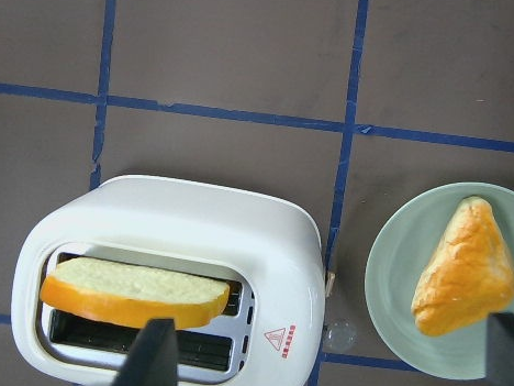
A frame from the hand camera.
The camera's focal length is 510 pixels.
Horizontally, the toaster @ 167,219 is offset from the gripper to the left.
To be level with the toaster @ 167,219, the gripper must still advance 8.3 inches.
